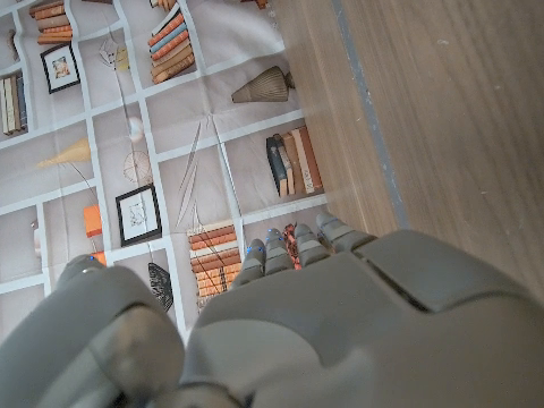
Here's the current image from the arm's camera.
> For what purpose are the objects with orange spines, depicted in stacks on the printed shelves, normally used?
For reading.
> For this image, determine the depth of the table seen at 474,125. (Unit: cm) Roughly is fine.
16 cm
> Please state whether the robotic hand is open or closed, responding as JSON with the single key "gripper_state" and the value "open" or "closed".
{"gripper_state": "open"}
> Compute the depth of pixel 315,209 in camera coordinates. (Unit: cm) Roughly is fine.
53 cm
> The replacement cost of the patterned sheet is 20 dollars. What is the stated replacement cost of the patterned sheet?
The stated replacement cost of the patterned sheet is 20 dollars.
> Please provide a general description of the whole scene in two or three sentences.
A grey robotic hand extends from the bottom of the view over a creased sheet printed with a design of white shelves holding books, framed pictures and ornaments. To the right is a brown surface with a wood-grain appearance, crossed by a narrow grey strip.
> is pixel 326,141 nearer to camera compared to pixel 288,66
yes
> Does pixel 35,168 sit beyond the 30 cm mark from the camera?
yes
